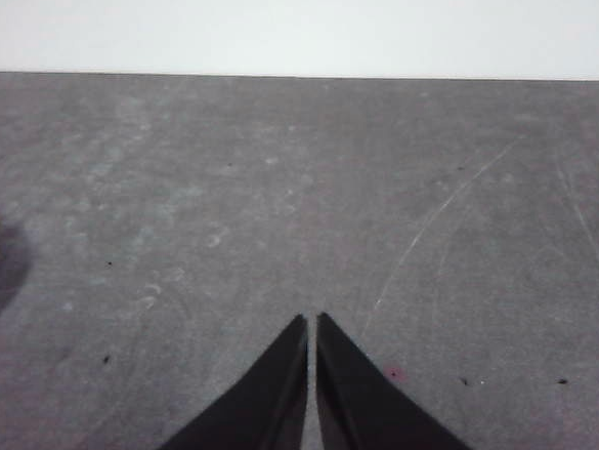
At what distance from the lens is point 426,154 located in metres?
0.48

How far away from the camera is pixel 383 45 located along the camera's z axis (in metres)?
0.67

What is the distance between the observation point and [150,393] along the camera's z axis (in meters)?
0.24

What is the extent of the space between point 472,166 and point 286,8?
0.37 metres

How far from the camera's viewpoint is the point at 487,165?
459 mm

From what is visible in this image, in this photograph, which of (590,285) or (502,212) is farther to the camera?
(502,212)

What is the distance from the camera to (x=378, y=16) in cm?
64.9

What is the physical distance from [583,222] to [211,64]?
0.54 metres

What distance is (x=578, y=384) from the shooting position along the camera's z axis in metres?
0.25

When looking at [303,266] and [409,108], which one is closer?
[303,266]

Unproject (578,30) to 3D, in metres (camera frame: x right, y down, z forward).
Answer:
(0.395, -0.276, 0.645)

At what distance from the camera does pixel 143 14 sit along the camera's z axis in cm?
66.3

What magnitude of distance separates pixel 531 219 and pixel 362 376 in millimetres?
343

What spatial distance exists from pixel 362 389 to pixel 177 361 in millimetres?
199

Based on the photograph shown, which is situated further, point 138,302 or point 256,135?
point 256,135

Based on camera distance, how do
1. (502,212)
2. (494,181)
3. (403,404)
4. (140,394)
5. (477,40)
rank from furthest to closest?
(477,40), (494,181), (502,212), (140,394), (403,404)

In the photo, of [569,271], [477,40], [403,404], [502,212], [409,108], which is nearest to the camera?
[403,404]

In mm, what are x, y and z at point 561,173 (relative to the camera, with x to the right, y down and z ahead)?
(254, -50, 445)

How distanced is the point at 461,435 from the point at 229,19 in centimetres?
61.6

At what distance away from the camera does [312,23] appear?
0.66 metres

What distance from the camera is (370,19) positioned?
65.2 cm

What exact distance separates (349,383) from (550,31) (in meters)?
0.73

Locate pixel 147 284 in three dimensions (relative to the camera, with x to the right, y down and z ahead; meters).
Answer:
(-0.101, 0.040, 0.313)
